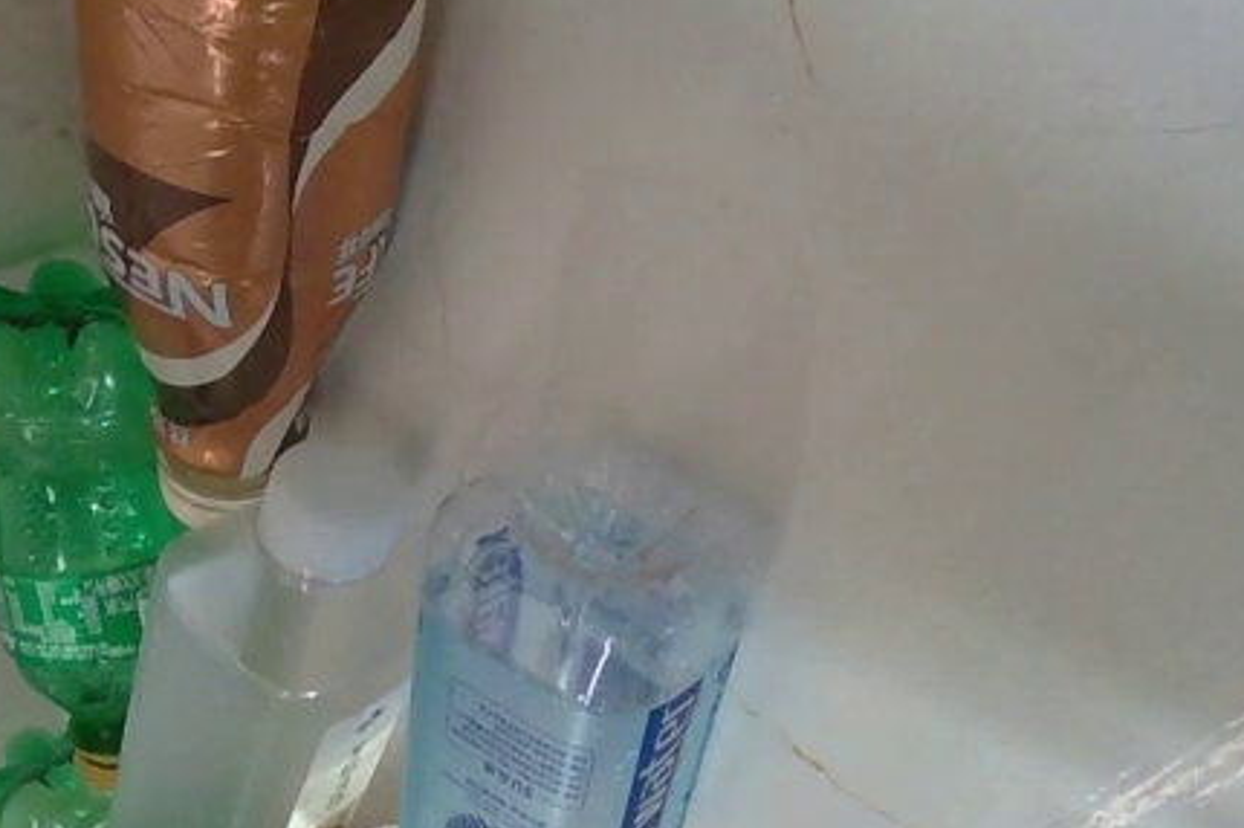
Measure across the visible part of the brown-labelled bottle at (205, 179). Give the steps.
Physical span: about 5.6 cm
Edges: (91, 179), (403, 179)
Apparent span = 403 - 91 = 312 px
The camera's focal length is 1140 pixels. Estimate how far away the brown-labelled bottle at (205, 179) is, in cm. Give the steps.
Depth = focal length * physical span / apparent span = 1140 * 5.6 / 312 = 20.5 cm
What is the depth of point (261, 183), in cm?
20.4
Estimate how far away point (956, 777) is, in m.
0.239
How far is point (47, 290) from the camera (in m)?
0.292
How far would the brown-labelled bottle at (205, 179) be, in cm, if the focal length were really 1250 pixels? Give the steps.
Depth = focal length * physical span / apparent span = 1250 * 5.6 / 312 = 22.4 cm
